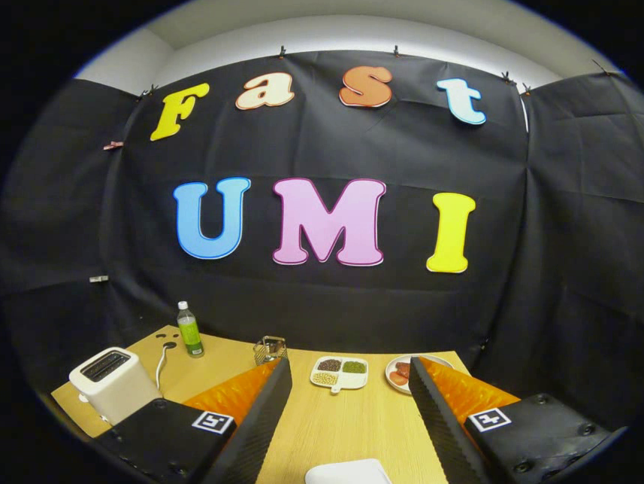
Q1. Is the spot at pixel x=163, y=278 nearer to the camera than the spot at pixel x=546, y=228, or the other way round?
A1. the spot at pixel x=546, y=228

Q2. what depth is the spot at pixel x=303, y=219 at
A2. roughly 0.806 m

Q3. How far back from the lens is the spot at pixel x=352, y=101?
A3. roughly 0.761 m

